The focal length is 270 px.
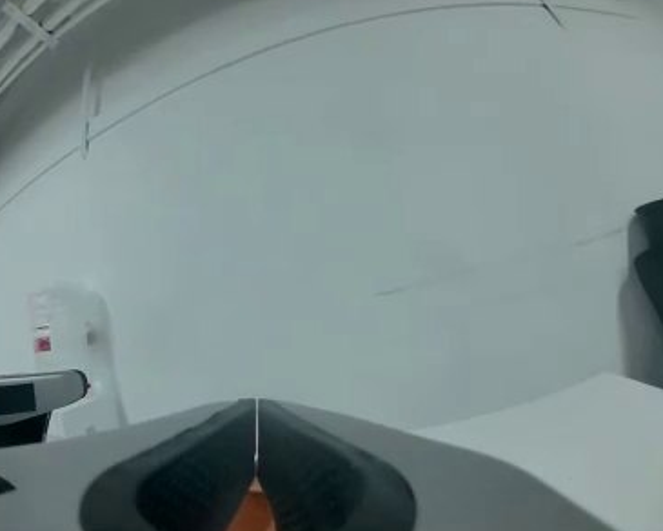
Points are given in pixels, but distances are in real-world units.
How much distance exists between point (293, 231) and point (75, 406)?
104.0 cm

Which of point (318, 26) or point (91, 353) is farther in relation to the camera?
point (318, 26)

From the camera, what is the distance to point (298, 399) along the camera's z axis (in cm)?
82.4

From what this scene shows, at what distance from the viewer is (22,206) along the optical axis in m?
1.02

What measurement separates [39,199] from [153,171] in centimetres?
95.5

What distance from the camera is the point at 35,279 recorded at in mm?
959

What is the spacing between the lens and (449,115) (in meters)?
0.88

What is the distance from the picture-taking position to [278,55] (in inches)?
37.41

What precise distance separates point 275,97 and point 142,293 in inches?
36.55

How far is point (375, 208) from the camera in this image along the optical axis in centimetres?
86.7

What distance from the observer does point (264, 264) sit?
2.868 feet

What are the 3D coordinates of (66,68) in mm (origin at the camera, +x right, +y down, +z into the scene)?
(-1796, -1458, 1109)

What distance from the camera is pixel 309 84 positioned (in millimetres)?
926

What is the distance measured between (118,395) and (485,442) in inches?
49.81

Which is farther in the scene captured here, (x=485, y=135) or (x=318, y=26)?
(x=318, y=26)

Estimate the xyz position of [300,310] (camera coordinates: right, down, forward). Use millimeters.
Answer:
(-94, 140, 852)

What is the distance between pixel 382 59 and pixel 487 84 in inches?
15.68

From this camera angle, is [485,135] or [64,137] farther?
[64,137]

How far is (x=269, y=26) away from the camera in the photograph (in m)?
0.97

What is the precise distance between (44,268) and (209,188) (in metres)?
1.10

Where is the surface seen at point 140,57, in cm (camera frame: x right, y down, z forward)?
(-97.0, -115.7, 103.3)
